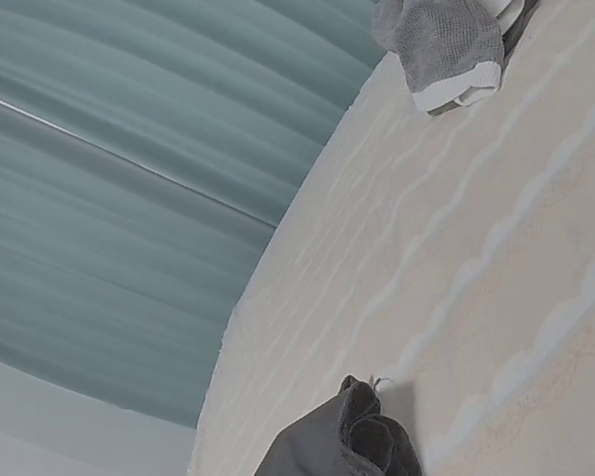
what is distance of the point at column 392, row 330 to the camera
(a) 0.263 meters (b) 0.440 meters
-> (a) 0.263 meters
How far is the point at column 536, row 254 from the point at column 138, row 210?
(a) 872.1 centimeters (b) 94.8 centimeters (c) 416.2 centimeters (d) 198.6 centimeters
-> (d) 198.6 centimeters
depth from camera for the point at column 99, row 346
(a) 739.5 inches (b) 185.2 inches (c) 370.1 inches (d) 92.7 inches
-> (d) 92.7 inches
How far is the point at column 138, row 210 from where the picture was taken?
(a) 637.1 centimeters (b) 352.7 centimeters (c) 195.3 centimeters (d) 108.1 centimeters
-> (c) 195.3 centimeters
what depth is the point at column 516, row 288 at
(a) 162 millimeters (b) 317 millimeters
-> (a) 162 millimeters
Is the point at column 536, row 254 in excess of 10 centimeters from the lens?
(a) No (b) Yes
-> (b) Yes
